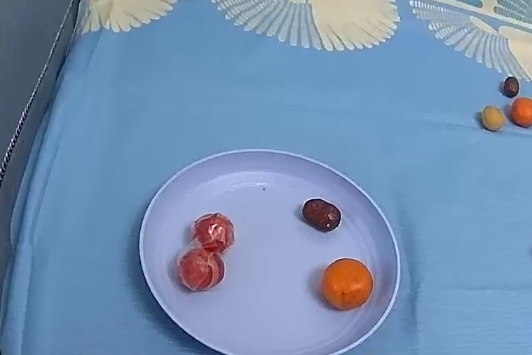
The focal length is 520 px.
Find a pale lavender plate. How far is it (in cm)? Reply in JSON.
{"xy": [270, 342], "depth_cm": 35.3}
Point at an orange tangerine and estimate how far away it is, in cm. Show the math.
Pixel: (348, 284)
Edges: (346, 258), (346, 310)
Size in the image = 310 - 258 = 52 px
True size ≈ 3.7 cm
Depth = focal length · true size / size in the image = 520 · 3.7 / 52 = 37.0 cm
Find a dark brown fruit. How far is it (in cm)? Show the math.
Pixel: (321, 214)
Edges: (301, 205), (339, 224)
Size in the image = √((339 - 301)² + (224 - 205)²) = 42 px
True size ≈ 3.4 cm
Depth = focal length · true size / size in the image = 520 · 3.4 / 42 = 42.1 cm
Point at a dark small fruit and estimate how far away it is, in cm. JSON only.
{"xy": [510, 88], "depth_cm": 53.7}
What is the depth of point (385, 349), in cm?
35.0
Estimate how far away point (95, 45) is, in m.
0.569
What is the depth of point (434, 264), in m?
0.398
